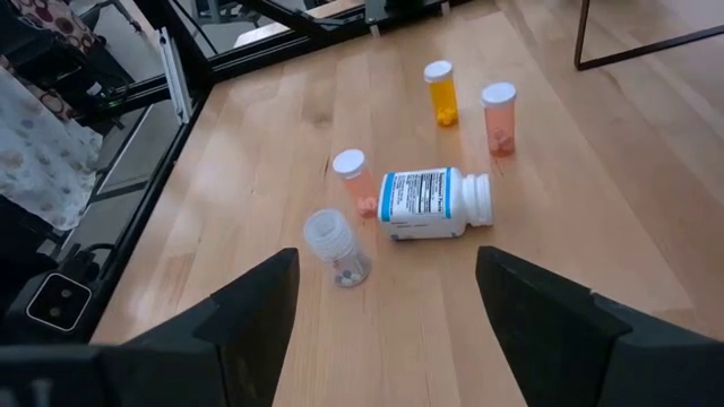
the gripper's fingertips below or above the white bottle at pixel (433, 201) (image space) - below
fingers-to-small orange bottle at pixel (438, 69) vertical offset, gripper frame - up: 2.1 inches
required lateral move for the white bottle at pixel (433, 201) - right
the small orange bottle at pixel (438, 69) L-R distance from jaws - right: 2.4 inches
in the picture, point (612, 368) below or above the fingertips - below
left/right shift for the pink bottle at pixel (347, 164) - left: 0.8 inches
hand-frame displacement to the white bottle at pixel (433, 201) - right: 1.7 inches, then down: 1.5 inches, then forward: 6.1 inches
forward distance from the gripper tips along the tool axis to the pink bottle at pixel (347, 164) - 7.3 inches
